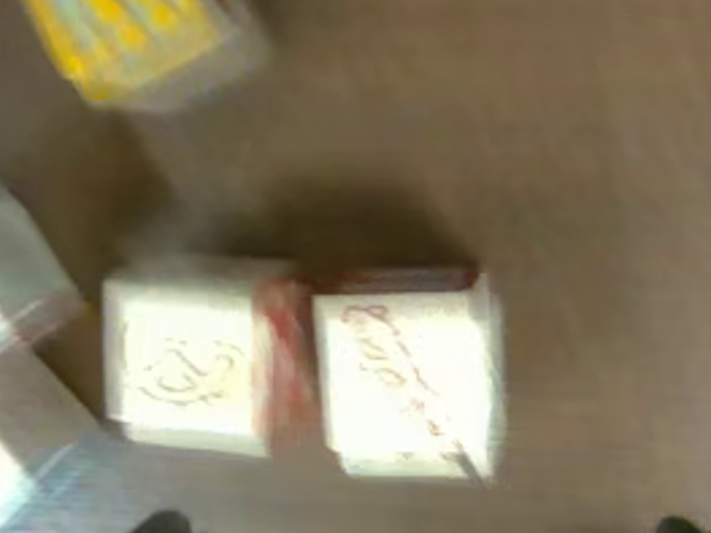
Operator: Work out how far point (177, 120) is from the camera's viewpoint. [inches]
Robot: 7.8
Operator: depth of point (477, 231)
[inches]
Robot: 7.2
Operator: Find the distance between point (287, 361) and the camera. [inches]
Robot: 7.2
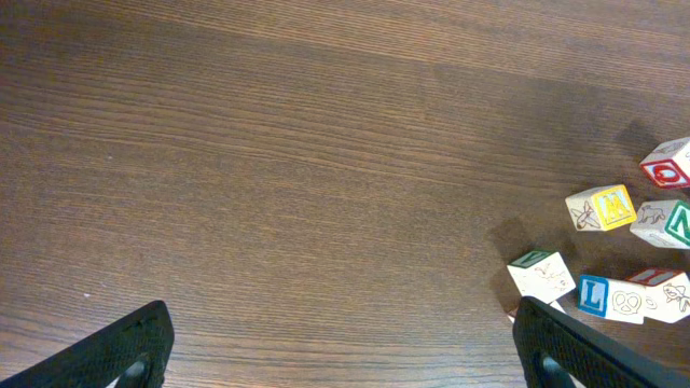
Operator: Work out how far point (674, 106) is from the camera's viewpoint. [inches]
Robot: 12.6
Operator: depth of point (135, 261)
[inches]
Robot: 10.8
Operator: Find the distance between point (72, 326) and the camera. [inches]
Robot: 10.5
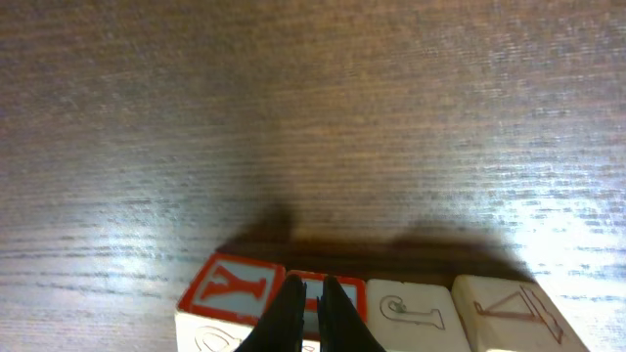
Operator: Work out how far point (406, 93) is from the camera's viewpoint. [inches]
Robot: 3.6
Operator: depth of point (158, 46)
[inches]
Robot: 3.8
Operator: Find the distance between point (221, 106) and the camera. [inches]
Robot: 4.0
